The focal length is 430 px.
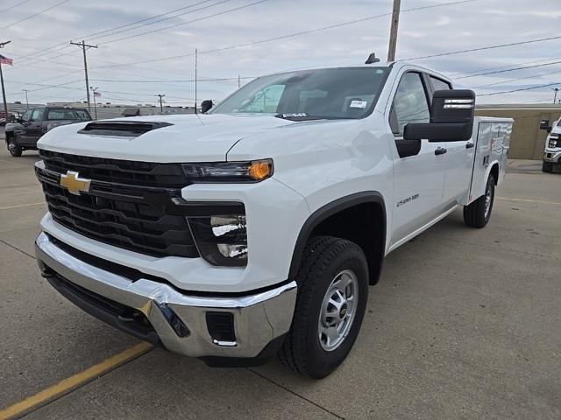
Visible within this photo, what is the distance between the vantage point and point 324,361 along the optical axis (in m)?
2.42

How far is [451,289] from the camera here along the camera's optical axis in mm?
3846

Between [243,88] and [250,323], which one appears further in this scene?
[243,88]

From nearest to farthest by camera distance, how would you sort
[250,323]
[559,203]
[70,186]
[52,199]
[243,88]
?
[250,323]
[70,186]
[52,199]
[243,88]
[559,203]

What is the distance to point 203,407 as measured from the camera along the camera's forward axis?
2.27 meters

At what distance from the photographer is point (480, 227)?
19.6 ft

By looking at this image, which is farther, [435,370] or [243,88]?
[243,88]

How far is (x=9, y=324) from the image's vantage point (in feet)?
10.2

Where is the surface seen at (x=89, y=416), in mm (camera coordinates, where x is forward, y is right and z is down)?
(2188, -975, 1056)

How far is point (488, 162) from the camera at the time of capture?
5.54m

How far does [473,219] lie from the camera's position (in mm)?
5855

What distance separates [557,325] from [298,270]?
7.53ft

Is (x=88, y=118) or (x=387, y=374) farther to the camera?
(x=88, y=118)

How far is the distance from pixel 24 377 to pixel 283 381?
1509 mm

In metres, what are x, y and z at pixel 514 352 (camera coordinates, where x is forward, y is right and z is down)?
(2.81, 1.54, 0.94)

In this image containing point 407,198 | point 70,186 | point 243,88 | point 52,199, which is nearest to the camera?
point 70,186

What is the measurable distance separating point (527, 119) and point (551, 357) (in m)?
20.8

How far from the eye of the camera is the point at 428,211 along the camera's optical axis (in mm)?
3783

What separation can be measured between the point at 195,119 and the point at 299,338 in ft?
4.60

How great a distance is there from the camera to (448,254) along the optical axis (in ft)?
15.9

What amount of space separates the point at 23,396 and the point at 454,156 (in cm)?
393

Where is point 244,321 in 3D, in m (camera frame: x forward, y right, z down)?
(1.84, -0.16, 0.48)

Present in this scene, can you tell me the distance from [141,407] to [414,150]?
2385 mm
